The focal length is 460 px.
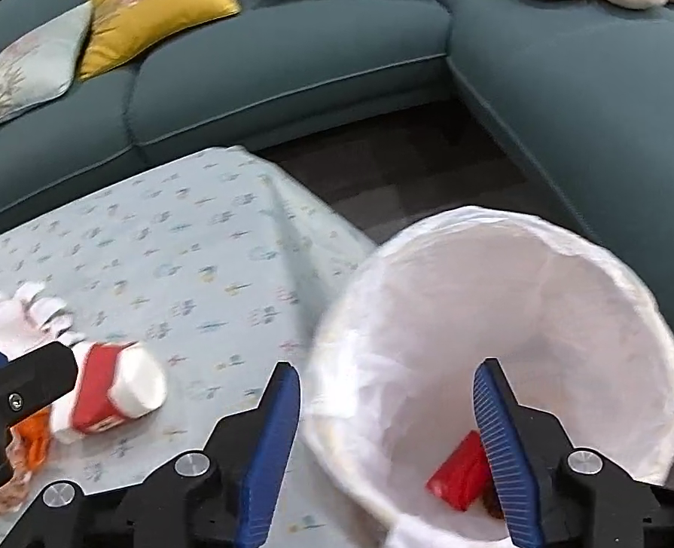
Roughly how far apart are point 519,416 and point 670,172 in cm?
53.2

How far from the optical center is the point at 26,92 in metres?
0.891

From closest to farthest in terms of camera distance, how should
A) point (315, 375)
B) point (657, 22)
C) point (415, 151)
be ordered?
point (315, 375), point (657, 22), point (415, 151)

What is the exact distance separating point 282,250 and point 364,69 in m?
0.618

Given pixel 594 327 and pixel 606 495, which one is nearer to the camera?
pixel 606 495

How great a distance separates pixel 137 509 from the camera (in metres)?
0.069

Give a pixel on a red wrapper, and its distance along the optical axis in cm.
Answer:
[457, 479], 34.3 cm

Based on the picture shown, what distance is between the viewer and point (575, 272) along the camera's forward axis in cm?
33.6

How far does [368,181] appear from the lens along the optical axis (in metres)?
1.147

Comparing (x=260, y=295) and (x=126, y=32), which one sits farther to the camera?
(x=126, y=32)

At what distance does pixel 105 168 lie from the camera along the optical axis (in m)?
0.896

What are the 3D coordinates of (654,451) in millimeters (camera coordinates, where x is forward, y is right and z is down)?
(221, 188, 111)

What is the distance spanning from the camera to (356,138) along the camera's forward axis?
1.256 meters

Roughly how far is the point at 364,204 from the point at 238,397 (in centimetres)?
82.2

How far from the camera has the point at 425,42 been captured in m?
0.875

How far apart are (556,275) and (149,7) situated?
1.067 meters

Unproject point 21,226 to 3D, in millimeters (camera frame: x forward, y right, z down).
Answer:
(549, -449, -62)

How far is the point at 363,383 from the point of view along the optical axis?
33.3cm
